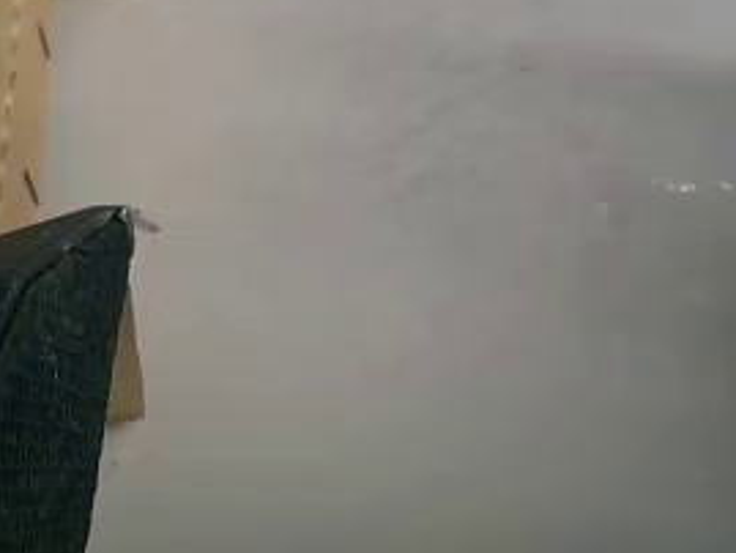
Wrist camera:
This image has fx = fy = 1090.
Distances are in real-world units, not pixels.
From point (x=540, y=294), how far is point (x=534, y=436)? 3.6 cm.
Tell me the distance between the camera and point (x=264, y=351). 23.3 cm.
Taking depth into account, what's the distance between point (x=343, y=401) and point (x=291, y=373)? 1.2 cm.
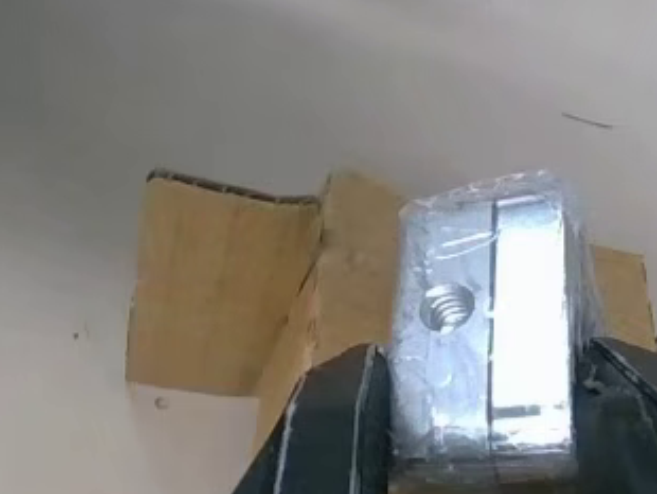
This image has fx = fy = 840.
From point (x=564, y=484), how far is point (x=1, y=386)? 9.1 cm.
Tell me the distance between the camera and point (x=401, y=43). 21.4 cm.
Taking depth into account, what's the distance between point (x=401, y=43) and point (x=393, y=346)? 13.5 cm.
